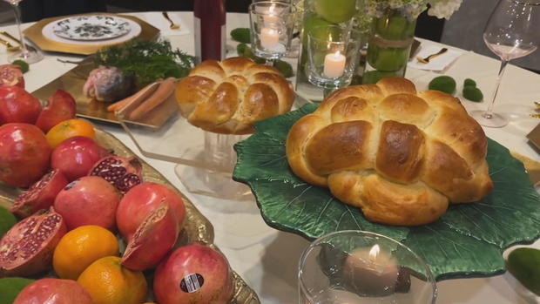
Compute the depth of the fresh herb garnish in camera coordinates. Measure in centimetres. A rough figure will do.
I'd estimate 143 centimeters.

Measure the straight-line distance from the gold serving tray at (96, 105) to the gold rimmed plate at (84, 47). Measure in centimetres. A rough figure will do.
25 centimeters or so.

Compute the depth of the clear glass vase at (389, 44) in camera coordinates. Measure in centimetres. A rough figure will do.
I'd estimate 137 centimeters.

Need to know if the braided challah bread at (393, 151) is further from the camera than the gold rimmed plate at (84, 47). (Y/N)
N

